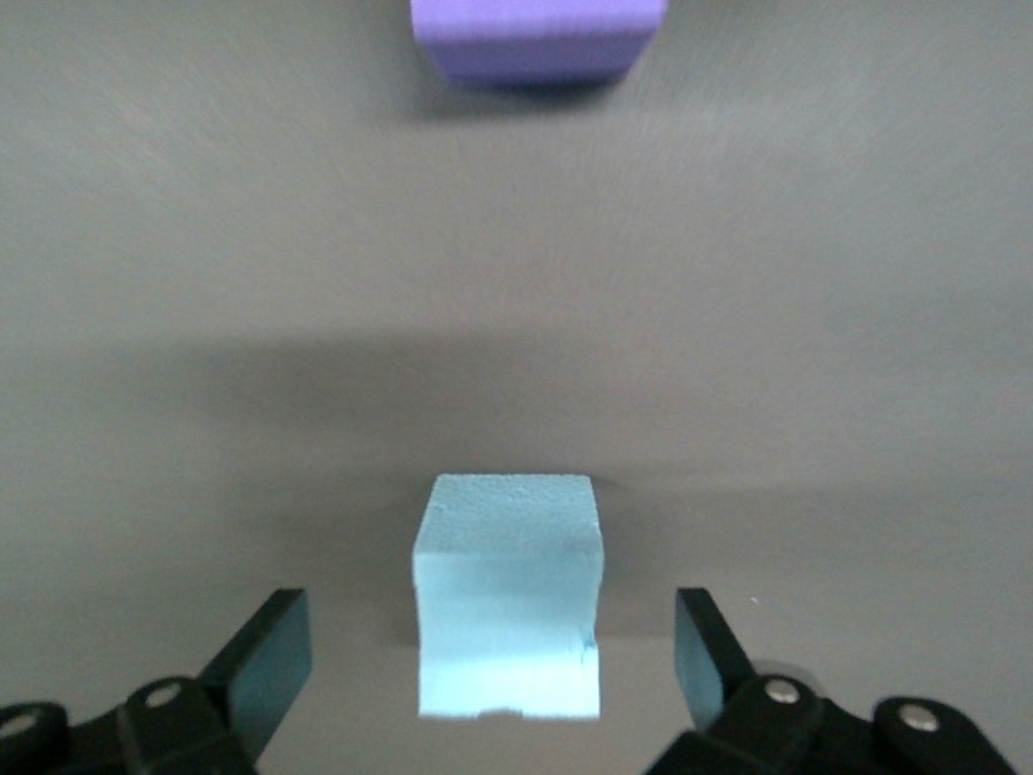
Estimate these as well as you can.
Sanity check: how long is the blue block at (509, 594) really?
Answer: Roughly 78 millimetres
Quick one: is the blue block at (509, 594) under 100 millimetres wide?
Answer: Yes
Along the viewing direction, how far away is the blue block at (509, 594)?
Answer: Roughly 181 millimetres
